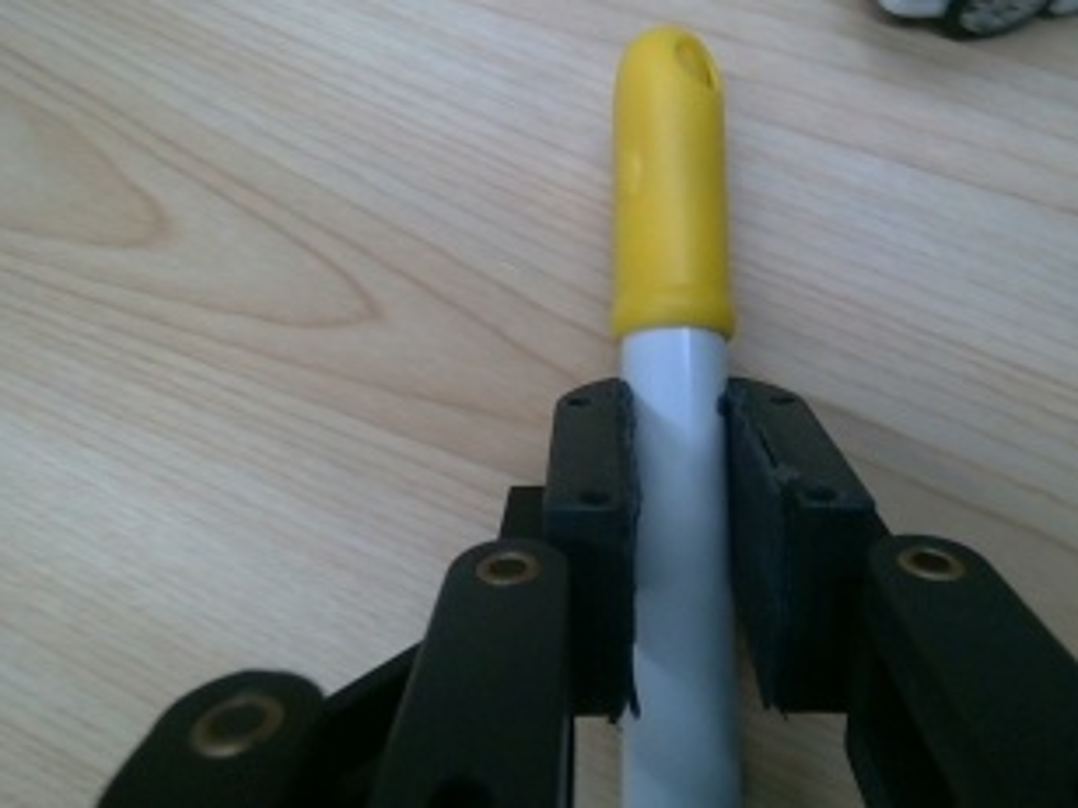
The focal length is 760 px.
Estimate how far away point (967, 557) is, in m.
0.068
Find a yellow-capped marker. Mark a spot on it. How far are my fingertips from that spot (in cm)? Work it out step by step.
Where the fingertips would meet: pixel (671, 432), depth: about 11.2 cm
Yellow-capped marker: pixel (673, 232), depth: about 8.9 cm
Ahead = object depth - fingertip depth = 8.9 - 11.2 = -2.3 cm
Right of the fingertips: about -0.2 cm
Down from the fingertips: about -2.5 cm
Total distance = sqrt(ahead^2 + right^2 + down^2) = sqrt((-2.3)^2 + (-0.2)^2 + (-2.5)^2) = 3.4 cm
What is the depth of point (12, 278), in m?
0.126
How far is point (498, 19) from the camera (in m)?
0.128
